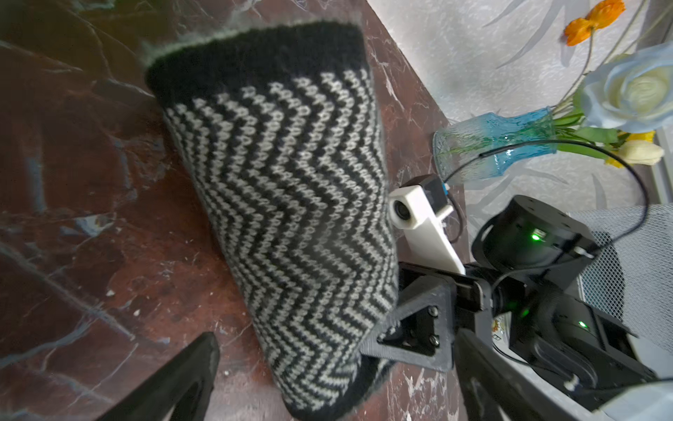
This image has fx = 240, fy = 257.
Q: Quick one: lateral offset from the jaws to the knit? Measure in mm. Roughly is fine.
A: left 25 millimetres
Q: Quick check: fingertips to the knit, along the approach axis, how far? Measure in mm. Roughly is fine.
A: 33 millimetres
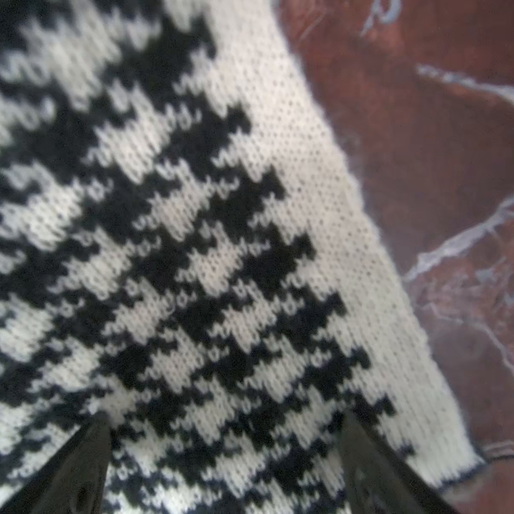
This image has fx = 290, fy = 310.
Q: Quick one: lateral offset from the jaws to the knit? Measure in mm. Roughly is fine.
A: left 33 millimetres
Q: Quick check: fingertips to the knit, along the approach axis, how far? Measure in mm. Roughly is fine.
A: 8 millimetres
